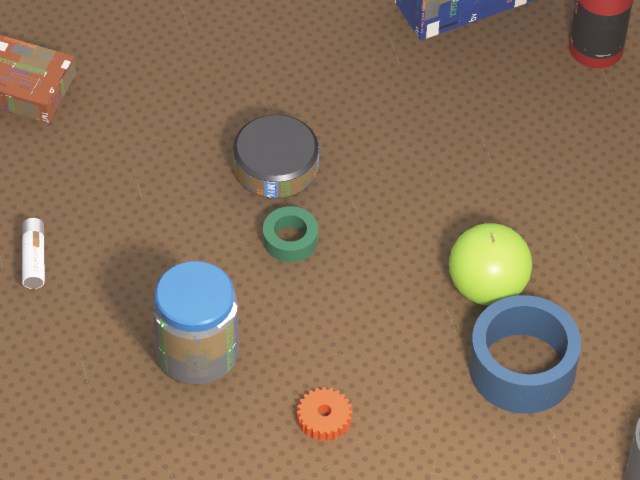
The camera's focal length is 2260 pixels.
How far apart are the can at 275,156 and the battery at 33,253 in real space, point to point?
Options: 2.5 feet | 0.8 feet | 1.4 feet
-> 0.8 feet
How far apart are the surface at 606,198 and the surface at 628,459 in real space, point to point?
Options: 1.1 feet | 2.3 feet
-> 1.1 feet
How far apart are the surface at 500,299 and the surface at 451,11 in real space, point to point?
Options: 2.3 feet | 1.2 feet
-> 1.2 feet
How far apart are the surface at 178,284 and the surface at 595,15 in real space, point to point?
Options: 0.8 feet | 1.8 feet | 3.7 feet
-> 1.8 feet
